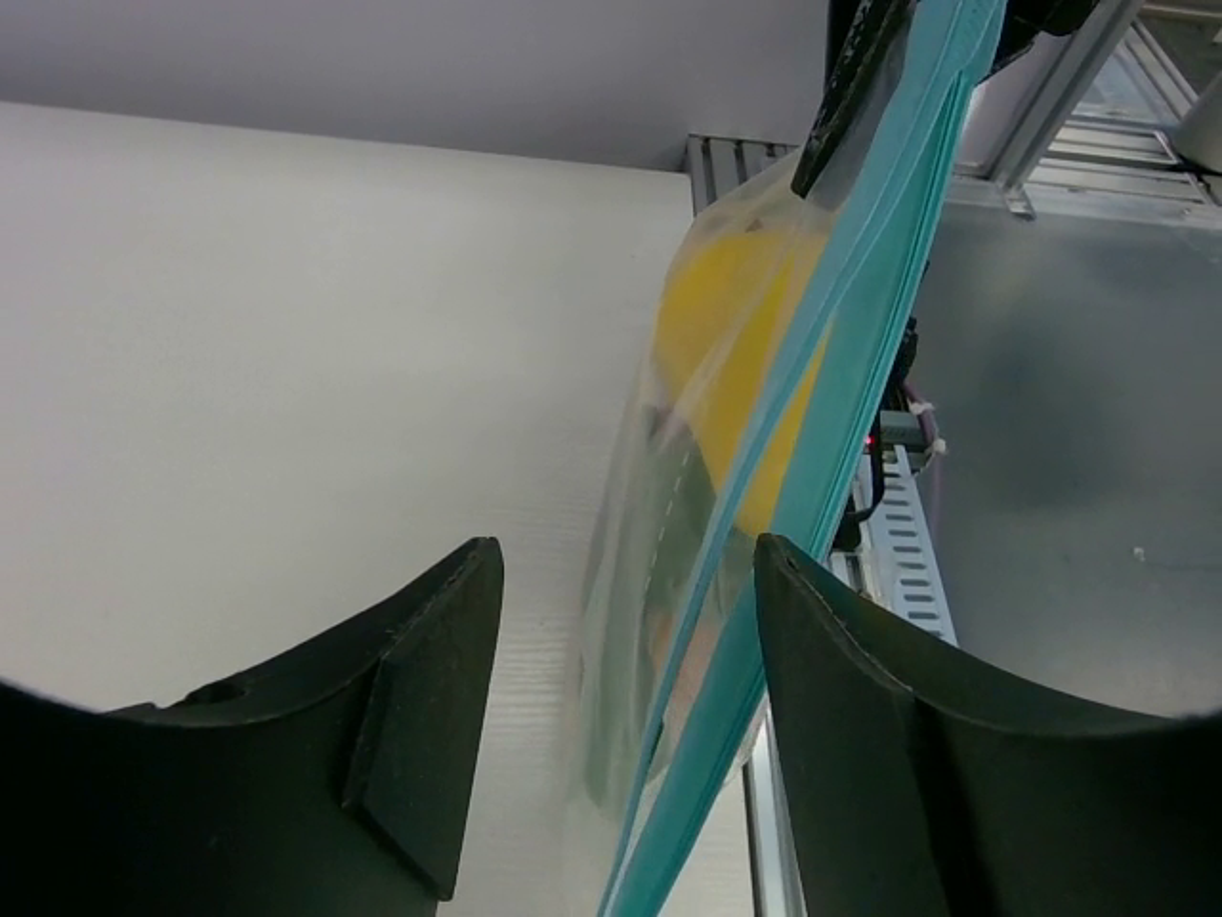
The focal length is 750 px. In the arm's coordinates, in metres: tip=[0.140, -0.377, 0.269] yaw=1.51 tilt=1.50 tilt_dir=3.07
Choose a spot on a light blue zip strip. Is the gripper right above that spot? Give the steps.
Light blue zip strip: pixel (951, 33)
Spot straight below the gripper: (578, 812)
Error right in the image ~ 0.050 m
Error up in the image ~ 0.064 m
Image right, in the arm's axes = (cos(yaw), sin(yaw)) = (cos(1.51), sin(1.51)) = (0.061, 0.998)
Image up, in the arm's axes = (-sin(yaw), cos(yaw)) = (-0.998, 0.061)
Move = error right * image right + error up * image up = 0.050 * (0.061, 0.998) + 0.064 * (-0.998, 0.061) = (-0.061, 0.054) m
New position = tip + move = (0.140, -0.377) + (-0.061, 0.054) = (0.079, -0.323) m
Length of the move = sqrt((-0.061)**2 + 0.054**2) = 0.081 m
Lined up (within 0.02 m)? 0.081 >= 0.02, so no
